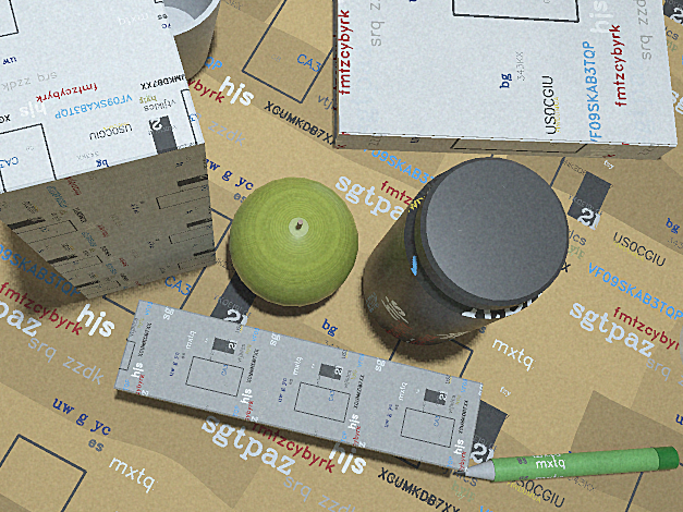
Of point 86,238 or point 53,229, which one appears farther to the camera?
point 86,238

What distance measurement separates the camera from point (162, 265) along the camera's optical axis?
1.327 ft

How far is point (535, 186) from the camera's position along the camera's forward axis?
12.98 inches

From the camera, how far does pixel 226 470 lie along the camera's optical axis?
1.376 ft

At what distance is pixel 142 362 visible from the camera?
1.272ft

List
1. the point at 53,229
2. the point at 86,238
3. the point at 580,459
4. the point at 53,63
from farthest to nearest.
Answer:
1. the point at 580,459
2. the point at 86,238
3. the point at 53,229
4. the point at 53,63

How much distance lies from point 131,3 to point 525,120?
26.5cm

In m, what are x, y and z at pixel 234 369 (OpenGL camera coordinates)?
(-0.053, -0.057, -0.393)

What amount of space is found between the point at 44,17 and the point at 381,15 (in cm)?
24.6

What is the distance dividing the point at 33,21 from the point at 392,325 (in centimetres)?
23.7

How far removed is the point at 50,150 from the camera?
247 mm

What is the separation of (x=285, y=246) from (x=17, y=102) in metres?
0.16

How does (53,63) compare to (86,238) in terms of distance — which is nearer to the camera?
(53,63)

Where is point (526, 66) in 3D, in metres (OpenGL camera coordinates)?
(0.109, 0.111, -0.466)

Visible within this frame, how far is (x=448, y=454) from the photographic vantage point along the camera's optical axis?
1.306 feet

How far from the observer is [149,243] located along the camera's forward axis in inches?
13.97

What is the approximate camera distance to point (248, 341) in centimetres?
39.7
